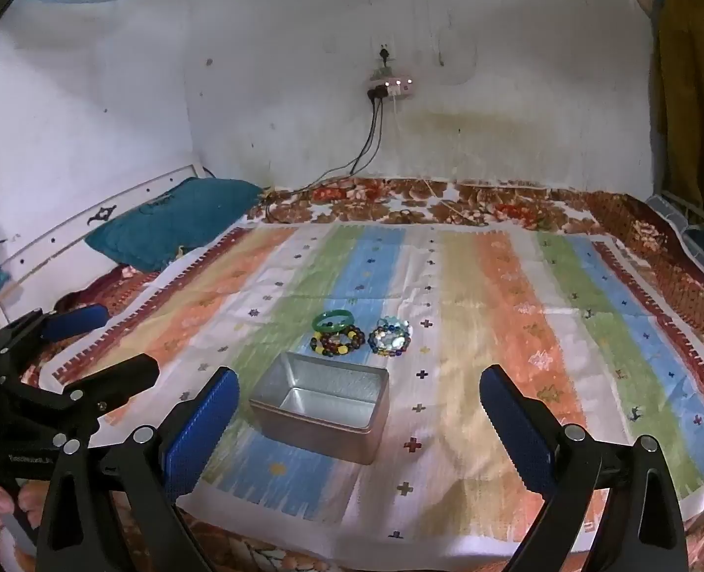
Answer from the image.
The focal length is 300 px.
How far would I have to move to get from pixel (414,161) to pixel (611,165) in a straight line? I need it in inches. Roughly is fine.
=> ~33 in
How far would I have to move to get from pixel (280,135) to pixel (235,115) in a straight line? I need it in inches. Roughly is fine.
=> ~10 in
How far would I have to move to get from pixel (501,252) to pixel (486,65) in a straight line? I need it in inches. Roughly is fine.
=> ~28 in
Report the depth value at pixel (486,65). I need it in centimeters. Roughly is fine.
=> I'd estimate 79 cm.
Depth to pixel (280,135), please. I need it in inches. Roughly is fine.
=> Its depth is about 45 in.
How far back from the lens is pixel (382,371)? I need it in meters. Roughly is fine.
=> The depth is 0.34 m.
